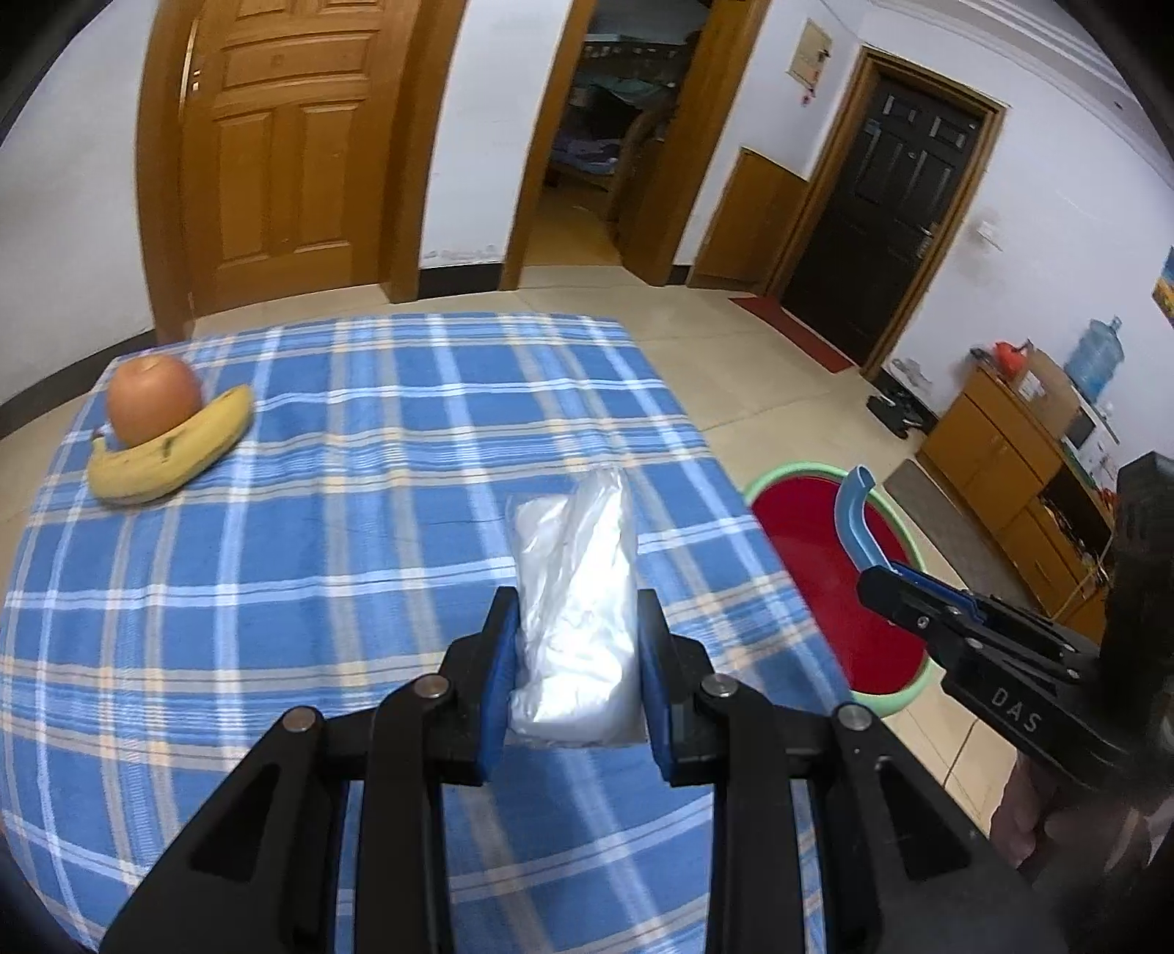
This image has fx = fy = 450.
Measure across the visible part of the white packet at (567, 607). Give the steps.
Real size ~ 2.8 cm
Endpoints: (521, 609), (635, 605)
Size in pixels = sqrt((635 - 521)**2 + (609 - 605)**2) = 114 px
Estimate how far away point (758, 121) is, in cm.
160.3
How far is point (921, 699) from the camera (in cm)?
84.3
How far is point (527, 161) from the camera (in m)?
1.30
